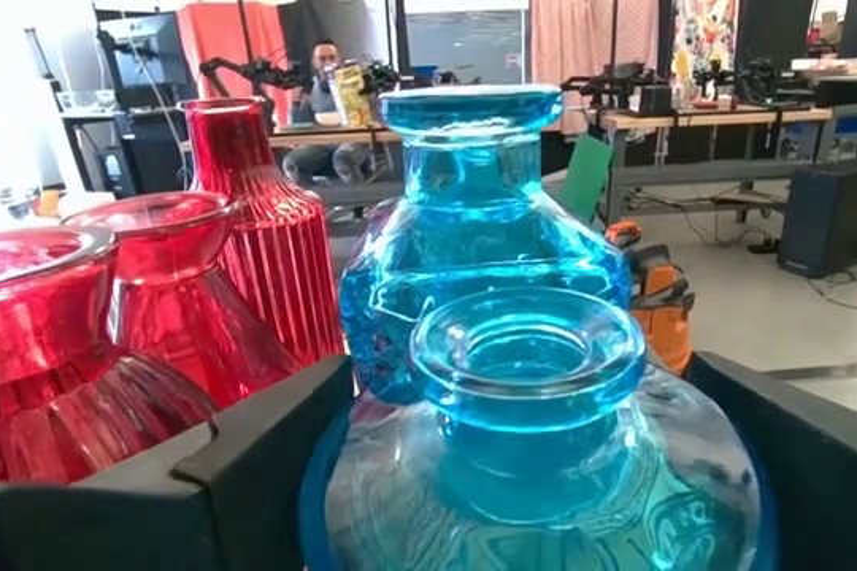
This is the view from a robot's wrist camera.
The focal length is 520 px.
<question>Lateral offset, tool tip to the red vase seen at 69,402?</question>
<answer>Looks like 7.6cm to the left.</answer>
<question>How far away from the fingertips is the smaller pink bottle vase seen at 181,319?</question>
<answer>I'd put it at 9.3cm.</answer>
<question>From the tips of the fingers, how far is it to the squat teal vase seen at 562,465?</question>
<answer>My estimate: 3.9cm.</answer>
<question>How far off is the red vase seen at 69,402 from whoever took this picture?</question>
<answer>It's 8.1cm away.</answer>
